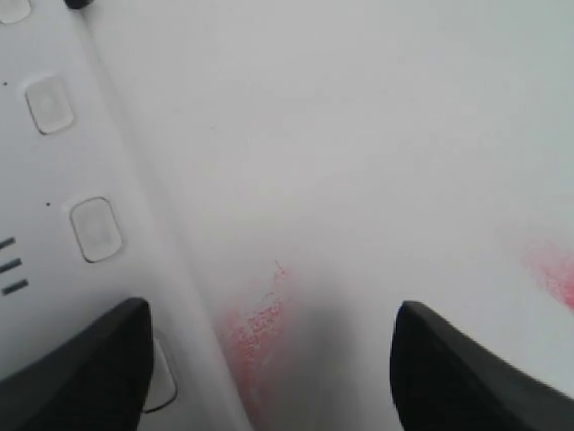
The estimated depth of the switch at x=98, y=237 from the camera is 5.5 inches.
In the real world, the longest dimension of the switch at x=98, y=237 is about 0.7 inches.
To fit around the switch at x=98, y=237, the fingers should spread 0.4 inches.
